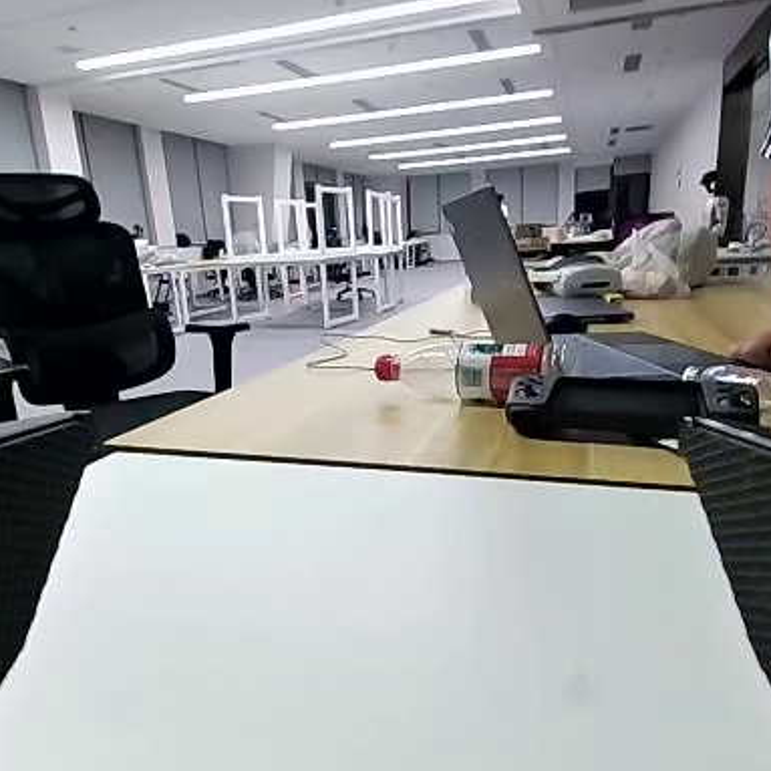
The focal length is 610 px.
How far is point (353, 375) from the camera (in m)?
0.878
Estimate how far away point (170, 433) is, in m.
0.642
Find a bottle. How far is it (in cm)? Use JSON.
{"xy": [506, 363], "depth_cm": 63.7}
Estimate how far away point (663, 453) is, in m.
0.498
